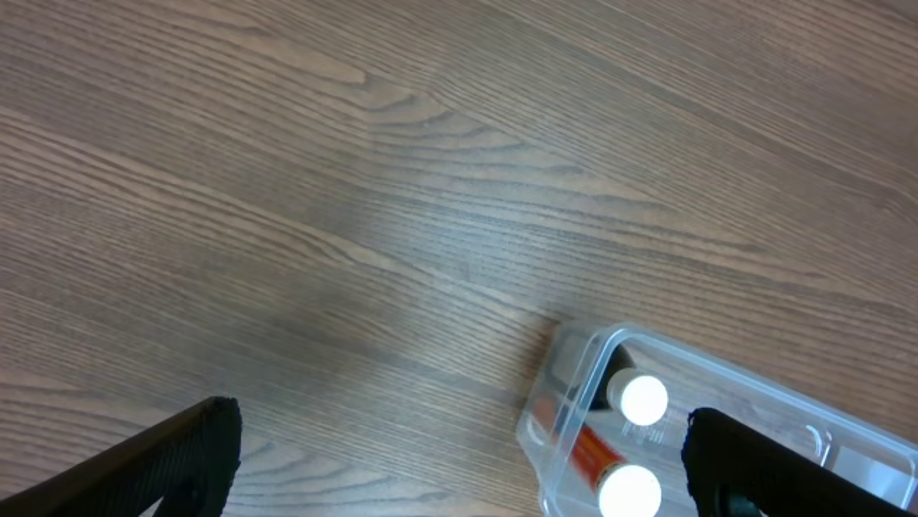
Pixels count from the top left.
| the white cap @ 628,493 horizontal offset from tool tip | 9.0 cm to the right |
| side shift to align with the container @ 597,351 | 8.6 cm to the right |
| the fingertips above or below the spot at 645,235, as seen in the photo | below |
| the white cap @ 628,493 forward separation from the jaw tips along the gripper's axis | 9.6 cm |
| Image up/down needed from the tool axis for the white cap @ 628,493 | down |
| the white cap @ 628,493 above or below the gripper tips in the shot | below |
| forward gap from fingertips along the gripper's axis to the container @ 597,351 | 16.6 cm |
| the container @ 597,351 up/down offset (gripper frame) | 10.7 cm down |
